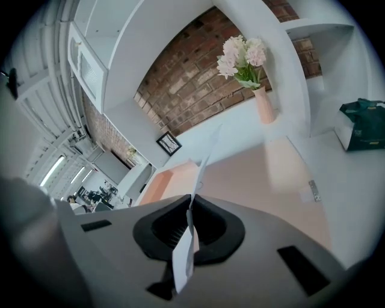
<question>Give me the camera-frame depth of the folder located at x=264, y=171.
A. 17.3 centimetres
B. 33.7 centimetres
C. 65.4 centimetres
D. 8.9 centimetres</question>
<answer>A</answer>
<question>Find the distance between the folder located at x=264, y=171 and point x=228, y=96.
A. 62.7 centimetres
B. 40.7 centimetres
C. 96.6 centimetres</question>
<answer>B</answer>
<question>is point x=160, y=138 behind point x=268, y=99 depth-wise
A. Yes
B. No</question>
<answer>A</answer>
